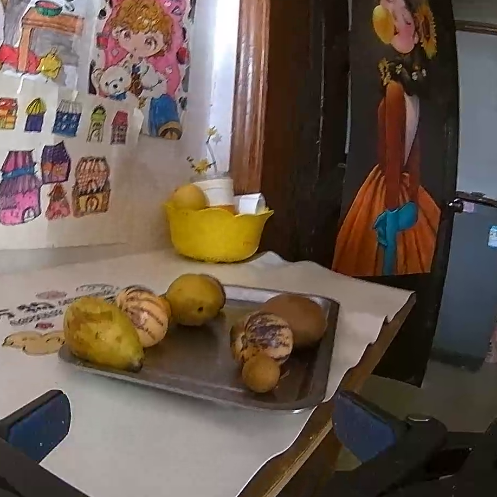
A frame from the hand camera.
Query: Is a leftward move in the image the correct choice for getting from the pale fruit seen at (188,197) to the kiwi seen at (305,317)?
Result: no
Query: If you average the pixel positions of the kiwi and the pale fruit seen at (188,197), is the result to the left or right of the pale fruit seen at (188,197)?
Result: right
